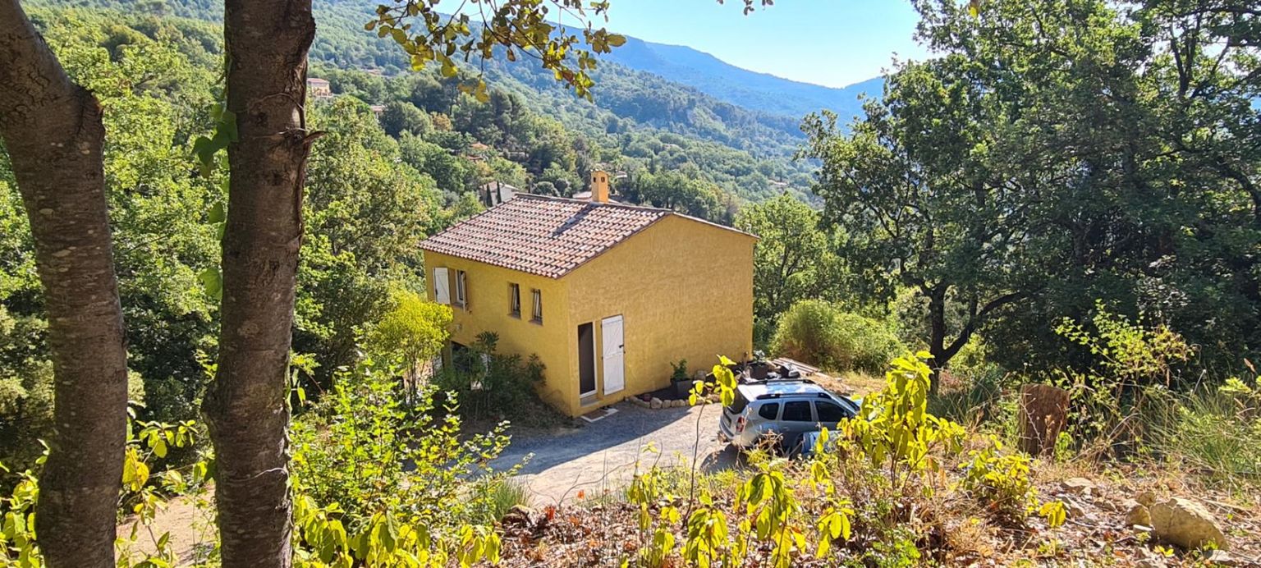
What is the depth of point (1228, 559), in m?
3.395
